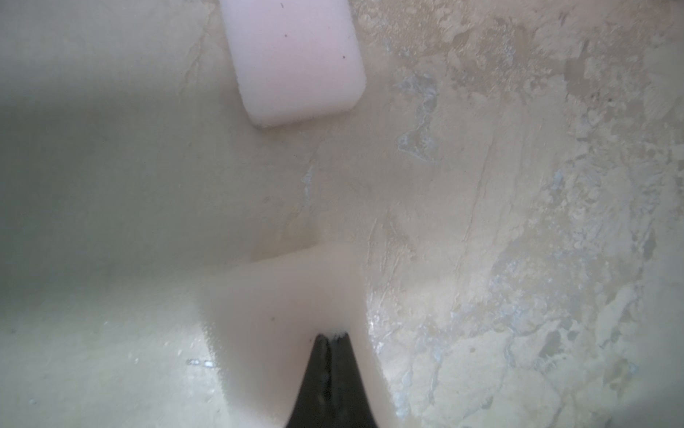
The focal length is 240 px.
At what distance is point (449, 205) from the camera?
0.17 m

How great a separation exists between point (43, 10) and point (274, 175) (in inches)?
5.72

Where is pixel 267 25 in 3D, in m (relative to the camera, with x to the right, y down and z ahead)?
(-0.038, -0.089, 0.119)

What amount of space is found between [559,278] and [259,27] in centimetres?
25.0

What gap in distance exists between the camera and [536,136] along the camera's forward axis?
0.603 feet

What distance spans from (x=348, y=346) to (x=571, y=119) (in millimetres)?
227

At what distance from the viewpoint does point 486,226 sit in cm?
17.6

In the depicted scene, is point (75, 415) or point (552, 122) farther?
point (552, 122)

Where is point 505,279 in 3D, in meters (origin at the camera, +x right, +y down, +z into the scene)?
(0.116, 0.043, 0.180)

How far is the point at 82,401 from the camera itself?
0.13m

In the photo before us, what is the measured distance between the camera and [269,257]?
14.7 centimetres

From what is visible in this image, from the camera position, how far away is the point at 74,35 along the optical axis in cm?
12.4

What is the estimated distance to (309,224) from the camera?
15.1 centimetres

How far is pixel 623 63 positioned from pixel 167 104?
13.00 inches

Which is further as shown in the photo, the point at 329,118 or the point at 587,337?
the point at 587,337

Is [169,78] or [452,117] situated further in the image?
[452,117]

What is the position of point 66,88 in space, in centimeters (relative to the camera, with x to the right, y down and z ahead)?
(-14.8, -6.3, 12.4)

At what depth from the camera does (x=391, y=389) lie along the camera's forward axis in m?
0.16

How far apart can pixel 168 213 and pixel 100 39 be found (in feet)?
0.31

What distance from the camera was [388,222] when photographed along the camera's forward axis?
162 mm

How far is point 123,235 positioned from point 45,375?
78 millimetres
